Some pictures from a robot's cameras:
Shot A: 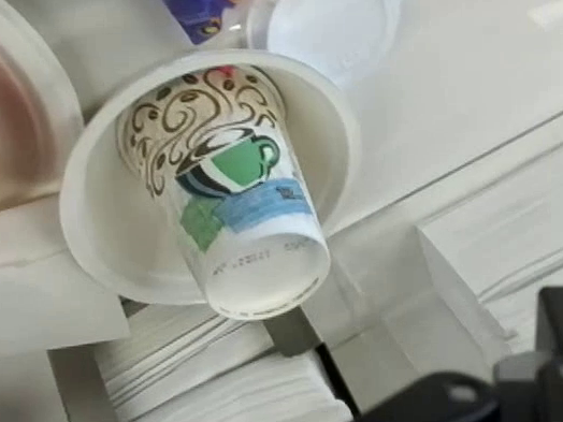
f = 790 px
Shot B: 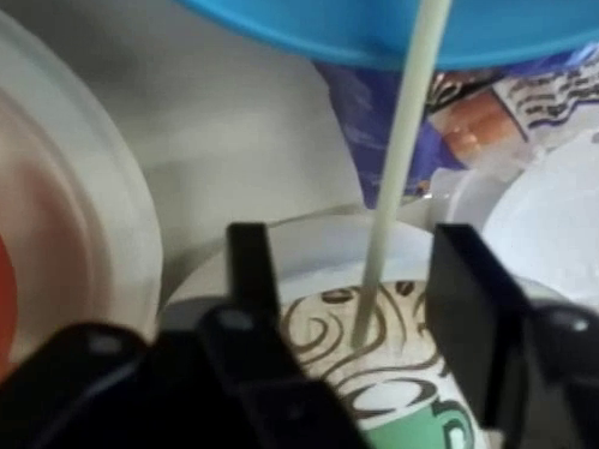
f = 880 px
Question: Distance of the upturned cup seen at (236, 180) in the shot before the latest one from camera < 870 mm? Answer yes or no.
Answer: yes

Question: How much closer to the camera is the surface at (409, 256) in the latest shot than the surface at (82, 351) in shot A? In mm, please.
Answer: 249 mm

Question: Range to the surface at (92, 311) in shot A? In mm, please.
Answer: around 435 mm

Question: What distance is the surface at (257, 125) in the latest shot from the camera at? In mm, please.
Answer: around 247 mm

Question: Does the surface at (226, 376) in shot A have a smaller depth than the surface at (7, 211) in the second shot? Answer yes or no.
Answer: no

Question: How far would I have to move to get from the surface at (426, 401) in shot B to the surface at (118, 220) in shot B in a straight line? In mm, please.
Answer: around 95 mm

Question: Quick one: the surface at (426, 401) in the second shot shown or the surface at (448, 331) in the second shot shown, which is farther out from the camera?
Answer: the surface at (426, 401) in the second shot shown

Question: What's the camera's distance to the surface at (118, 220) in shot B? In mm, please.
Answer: around 236 mm

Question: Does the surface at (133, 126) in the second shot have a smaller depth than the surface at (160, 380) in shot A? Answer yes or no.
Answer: yes

